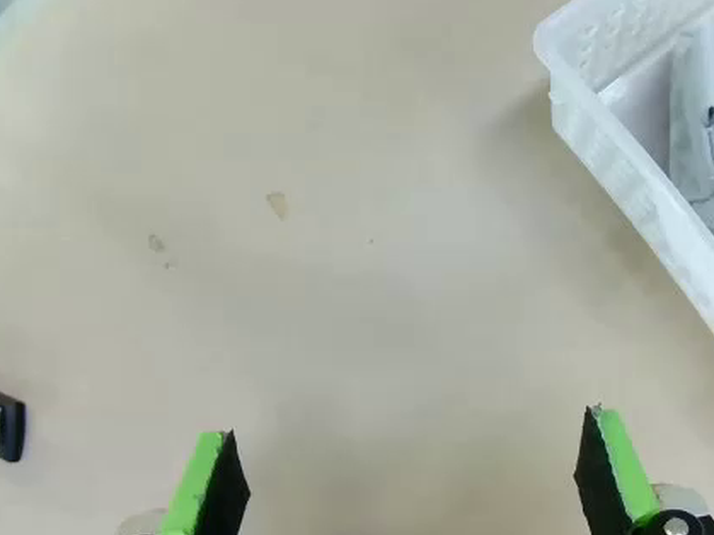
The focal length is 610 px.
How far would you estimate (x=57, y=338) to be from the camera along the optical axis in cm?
27.4

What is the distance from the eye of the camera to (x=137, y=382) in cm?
26.3

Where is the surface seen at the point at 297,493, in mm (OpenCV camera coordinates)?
(-25, 94, 244)

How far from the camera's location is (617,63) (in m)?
0.226

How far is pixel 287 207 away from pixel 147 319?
8.1 centimetres

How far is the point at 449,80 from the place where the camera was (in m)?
0.251

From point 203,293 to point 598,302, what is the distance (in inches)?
6.50

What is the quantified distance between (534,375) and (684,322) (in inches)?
2.57

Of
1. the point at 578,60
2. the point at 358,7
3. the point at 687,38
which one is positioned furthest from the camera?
the point at 358,7

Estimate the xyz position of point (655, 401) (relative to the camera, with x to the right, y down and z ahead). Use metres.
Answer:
(0.118, 0.053, 0.221)

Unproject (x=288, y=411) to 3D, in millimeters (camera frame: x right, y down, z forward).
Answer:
(-28, 59, 249)

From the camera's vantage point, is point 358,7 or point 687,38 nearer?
point 687,38

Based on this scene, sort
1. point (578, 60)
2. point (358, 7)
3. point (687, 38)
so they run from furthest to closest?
point (358, 7) → point (687, 38) → point (578, 60)

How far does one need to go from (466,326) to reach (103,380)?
16.6 centimetres

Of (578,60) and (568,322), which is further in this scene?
(568,322)

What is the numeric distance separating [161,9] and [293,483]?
23.6cm

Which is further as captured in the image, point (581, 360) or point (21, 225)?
point (21, 225)

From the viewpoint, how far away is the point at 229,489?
4.92 inches

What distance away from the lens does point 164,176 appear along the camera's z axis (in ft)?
0.891

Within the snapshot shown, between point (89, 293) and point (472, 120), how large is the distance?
0.628 ft

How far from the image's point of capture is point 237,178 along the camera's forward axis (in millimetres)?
264

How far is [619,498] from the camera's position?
3.97 inches

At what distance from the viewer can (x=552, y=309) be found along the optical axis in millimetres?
233
